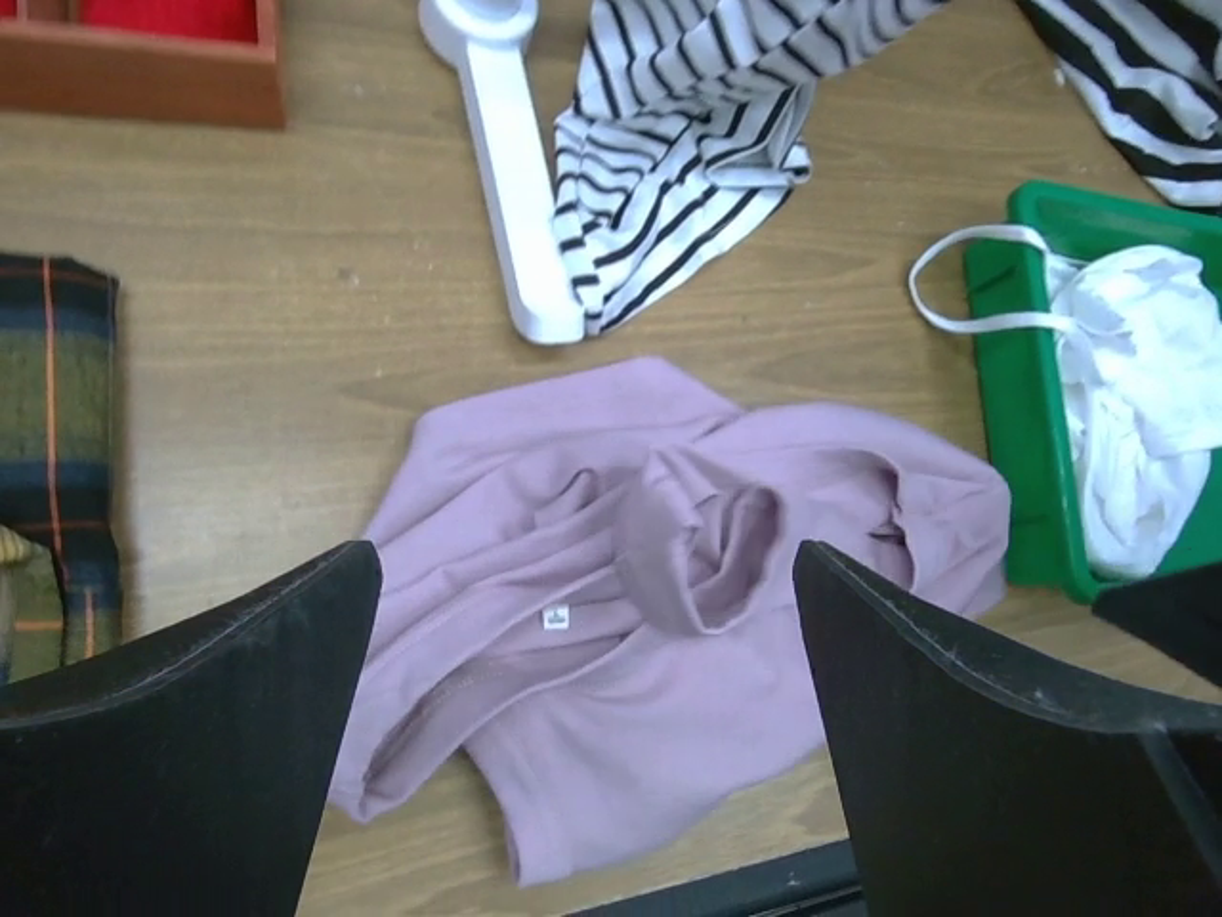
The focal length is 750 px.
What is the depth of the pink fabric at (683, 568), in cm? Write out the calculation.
Actual size ~ 22.7 cm
Opposite edges: (611, 862), (725, 400)
Size in pixels = sqrt((725 - 611)**2 + (862 - 400)**2) = 476 px
Distance from the camera = focal length * actual size / size in pixels = 750 * 22.7 / 476 = 35.8 cm
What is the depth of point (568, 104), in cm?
41.6
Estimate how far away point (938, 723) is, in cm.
8.5
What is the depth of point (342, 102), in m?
0.373
